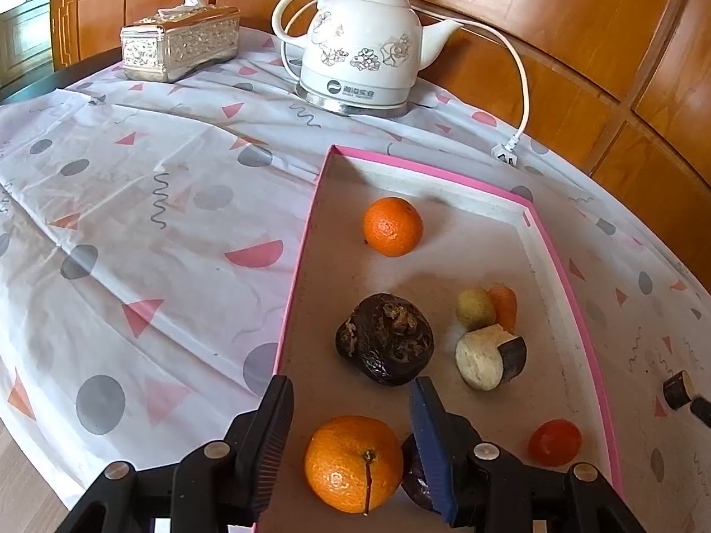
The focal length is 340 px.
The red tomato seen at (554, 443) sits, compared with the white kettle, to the right in the photo.
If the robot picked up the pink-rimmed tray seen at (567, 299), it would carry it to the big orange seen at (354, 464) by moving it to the left in the frame.
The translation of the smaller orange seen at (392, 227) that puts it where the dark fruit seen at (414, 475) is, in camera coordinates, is 0.1 centimeters right, 11.6 centimeters down and 7.9 centimeters back.
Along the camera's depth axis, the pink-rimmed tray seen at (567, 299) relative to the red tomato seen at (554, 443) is farther.
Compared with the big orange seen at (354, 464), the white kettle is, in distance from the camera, farther.
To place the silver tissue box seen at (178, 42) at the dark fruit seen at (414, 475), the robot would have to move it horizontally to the right in the image.
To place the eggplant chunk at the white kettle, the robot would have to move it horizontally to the left in the image.
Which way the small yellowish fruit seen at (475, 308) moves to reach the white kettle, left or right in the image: left.
